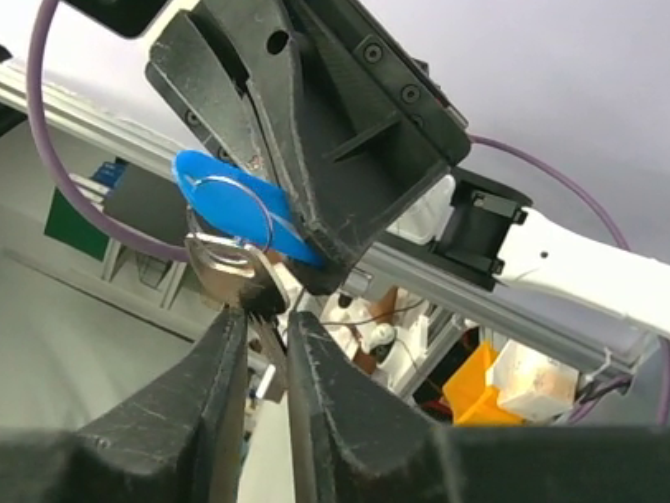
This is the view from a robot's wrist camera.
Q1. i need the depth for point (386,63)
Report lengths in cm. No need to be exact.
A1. 21

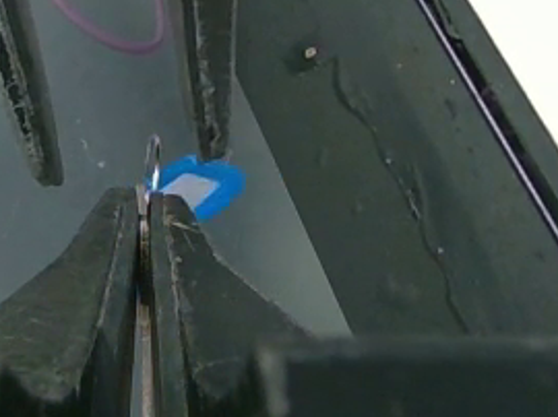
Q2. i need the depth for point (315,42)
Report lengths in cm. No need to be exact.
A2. 55

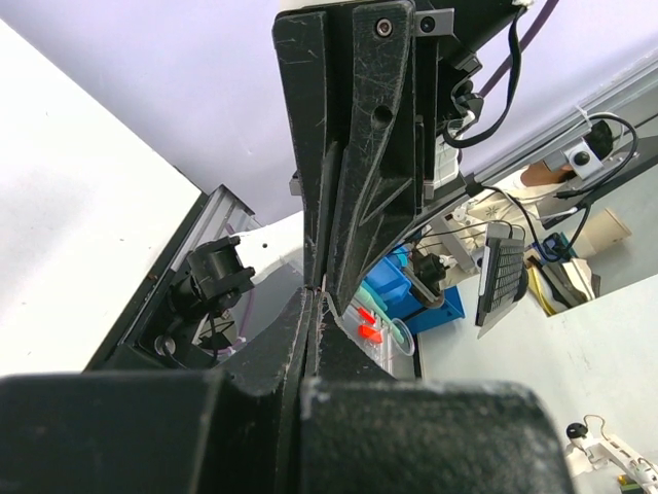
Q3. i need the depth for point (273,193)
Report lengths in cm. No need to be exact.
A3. 83

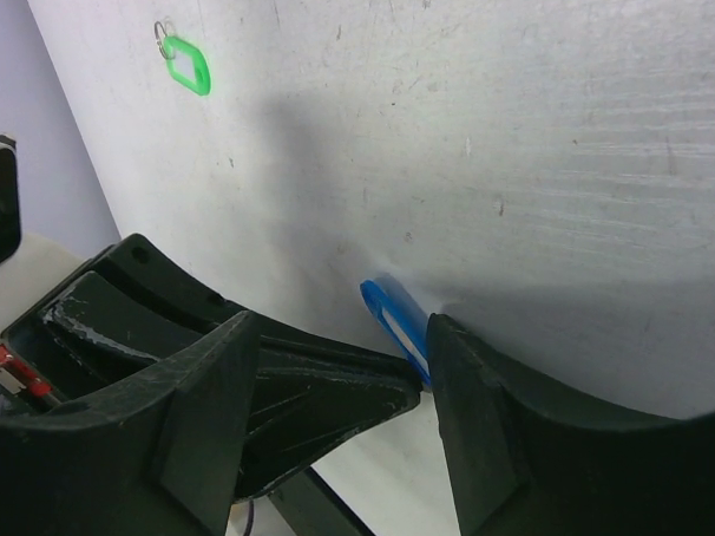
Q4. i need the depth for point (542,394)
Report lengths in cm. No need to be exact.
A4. 8

